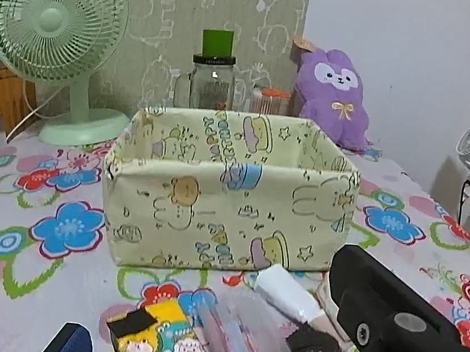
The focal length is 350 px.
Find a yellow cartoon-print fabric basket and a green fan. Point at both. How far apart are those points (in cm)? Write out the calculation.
Yellow cartoon-print fabric basket: at (200, 188), depth ≈ 24.8 cm
Green fan: at (61, 9), depth ≈ 36.4 cm
Offset across the image ≈ 33.9 cm
Depth offset = 36.4 − 24.8 = 11.6 cm
Distance = √(offset across the image² + depth offset²) = √(33.9² + 11.6²) = 35.8 cm
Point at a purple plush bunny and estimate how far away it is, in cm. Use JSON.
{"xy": [329, 86], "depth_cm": 58.4}
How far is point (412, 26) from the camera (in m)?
0.62
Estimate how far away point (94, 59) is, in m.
0.45
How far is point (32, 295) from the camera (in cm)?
24.7
